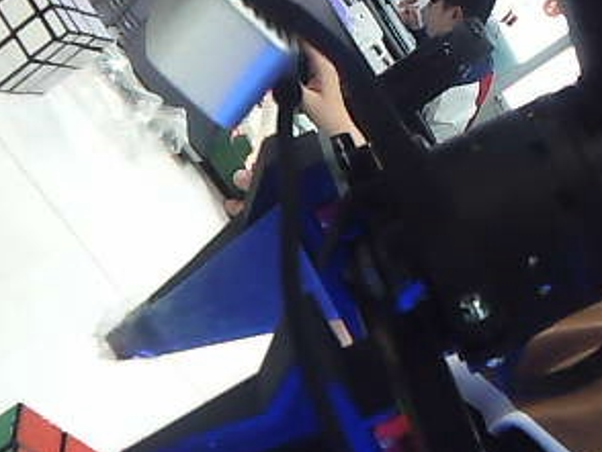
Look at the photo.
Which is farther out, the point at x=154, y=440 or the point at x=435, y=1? the point at x=435, y=1
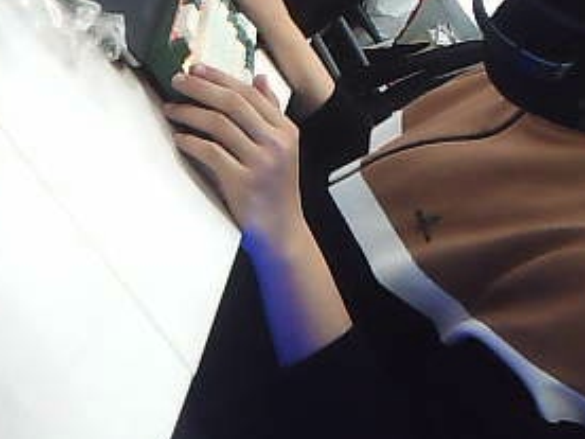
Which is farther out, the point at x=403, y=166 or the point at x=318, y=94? the point at x=318, y=94
